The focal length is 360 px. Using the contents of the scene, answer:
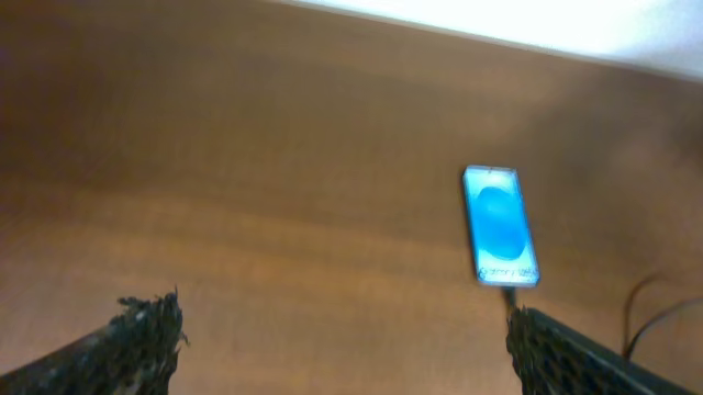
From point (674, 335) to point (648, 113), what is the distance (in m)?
0.380

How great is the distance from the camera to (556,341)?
79 millimetres

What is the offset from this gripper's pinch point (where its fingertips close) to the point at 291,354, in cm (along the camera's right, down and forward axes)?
(-5.9, 12.1, 25.6)

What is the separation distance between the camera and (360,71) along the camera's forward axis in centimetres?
56.0

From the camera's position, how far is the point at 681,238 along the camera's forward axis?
0.481m

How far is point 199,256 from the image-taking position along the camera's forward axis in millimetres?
386

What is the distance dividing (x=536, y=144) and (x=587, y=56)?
0.272m

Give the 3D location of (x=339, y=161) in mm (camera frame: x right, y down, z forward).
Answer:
(-16, -48, 471)

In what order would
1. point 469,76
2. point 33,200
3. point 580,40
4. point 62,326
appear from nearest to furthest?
point 62,326
point 33,200
point 469,76
point 580,40

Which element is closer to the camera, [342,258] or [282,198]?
[342,258]

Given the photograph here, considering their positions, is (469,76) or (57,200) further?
(469,76)

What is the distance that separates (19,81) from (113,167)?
0.198m

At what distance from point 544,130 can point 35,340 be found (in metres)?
0.675

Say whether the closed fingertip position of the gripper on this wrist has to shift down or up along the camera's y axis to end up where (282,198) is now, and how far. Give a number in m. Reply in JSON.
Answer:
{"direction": "up", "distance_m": 0.034}

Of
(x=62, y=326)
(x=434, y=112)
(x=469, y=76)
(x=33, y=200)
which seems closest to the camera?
(x=62, y=326)

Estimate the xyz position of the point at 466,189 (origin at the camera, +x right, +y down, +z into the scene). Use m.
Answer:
(0.150, -0.012, 0.470)

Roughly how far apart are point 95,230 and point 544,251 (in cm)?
52.4

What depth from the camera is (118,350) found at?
0.076 meters

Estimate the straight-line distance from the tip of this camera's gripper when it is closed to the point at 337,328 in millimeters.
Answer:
292

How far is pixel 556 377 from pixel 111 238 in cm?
43.1

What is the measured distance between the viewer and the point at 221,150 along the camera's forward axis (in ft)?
1.492

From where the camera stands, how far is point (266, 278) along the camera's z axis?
0.384 meters

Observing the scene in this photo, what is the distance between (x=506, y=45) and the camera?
0.640 metres

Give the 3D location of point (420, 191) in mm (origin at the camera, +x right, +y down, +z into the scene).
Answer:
(88, -9, 465)

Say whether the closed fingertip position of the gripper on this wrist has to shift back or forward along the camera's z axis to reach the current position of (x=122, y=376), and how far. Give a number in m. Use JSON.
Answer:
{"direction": "back", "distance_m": 0.017}

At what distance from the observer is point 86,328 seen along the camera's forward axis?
0.338 meters

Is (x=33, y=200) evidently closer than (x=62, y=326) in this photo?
No
